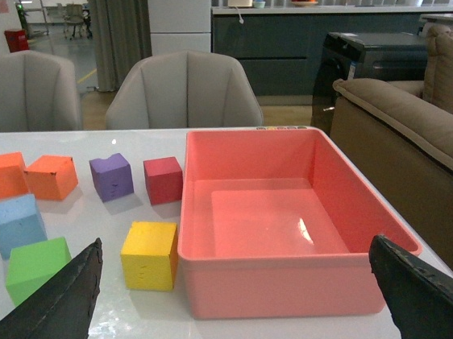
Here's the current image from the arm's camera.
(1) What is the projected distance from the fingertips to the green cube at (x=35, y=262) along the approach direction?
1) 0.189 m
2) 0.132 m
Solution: 1
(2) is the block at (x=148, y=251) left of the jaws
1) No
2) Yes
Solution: 2
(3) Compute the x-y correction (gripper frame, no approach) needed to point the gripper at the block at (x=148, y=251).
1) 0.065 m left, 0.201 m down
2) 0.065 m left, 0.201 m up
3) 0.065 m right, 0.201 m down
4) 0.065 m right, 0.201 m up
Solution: 1
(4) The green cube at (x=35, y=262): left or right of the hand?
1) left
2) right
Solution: 1
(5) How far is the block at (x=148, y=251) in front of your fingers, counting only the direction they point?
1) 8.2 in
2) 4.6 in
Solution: 1
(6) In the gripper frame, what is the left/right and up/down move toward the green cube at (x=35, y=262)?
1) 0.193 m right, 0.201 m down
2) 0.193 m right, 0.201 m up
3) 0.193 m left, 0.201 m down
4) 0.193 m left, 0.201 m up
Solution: 3
